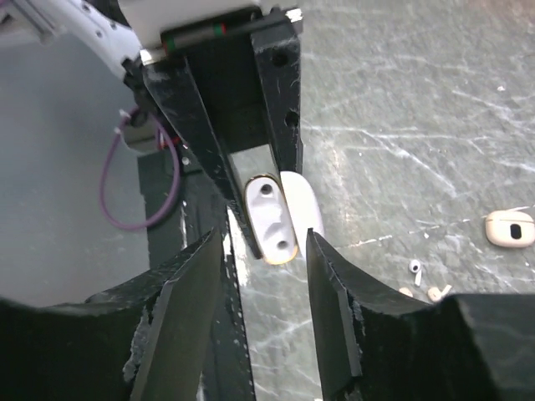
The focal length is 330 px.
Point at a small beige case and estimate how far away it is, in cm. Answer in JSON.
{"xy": [510, 229], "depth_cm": 39.5}
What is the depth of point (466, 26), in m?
0.52
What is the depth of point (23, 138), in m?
0.55
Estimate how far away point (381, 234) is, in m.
0.43
